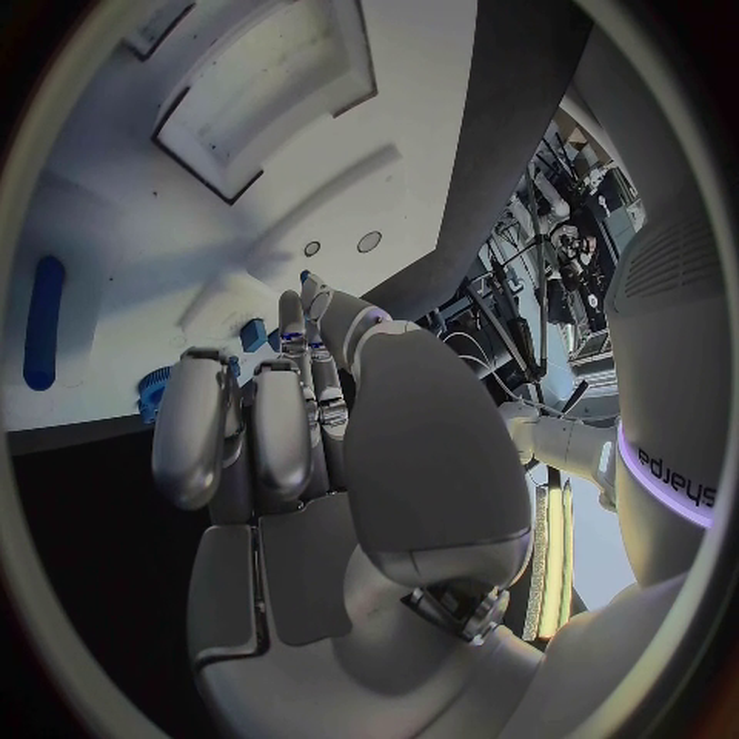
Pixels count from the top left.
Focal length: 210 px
[INFO] depth to pixel (321, 193) (cm): 10
[INFO] more distant: pixel (253, 336) or pixel (302, 260): pixel (253, 336)
[INFO] estimated depth of pixel (382, 285) (cm): 28
[INFO] closest to lens, pixel (416, 228) or pixel (273, 227): pixel (273, 227)
[INFO] pixel (244, 173) depth from viewpoint (cm): 6
